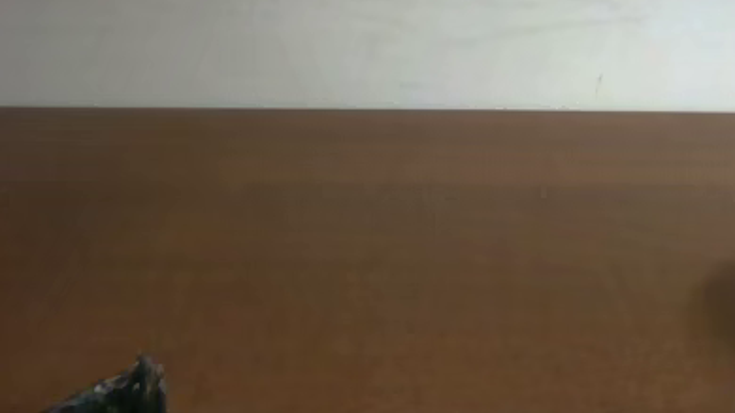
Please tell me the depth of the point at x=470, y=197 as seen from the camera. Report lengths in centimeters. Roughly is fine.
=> approximately 47 cm
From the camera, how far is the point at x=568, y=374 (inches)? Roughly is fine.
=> approximately 12 in
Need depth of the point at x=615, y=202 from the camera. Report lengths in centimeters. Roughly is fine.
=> approximately 45 cm
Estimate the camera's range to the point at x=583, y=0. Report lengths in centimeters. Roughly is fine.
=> approximately 55 cm
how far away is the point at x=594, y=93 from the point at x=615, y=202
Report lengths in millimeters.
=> approximately 184 mm
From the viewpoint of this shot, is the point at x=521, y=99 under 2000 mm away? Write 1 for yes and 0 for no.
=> 1
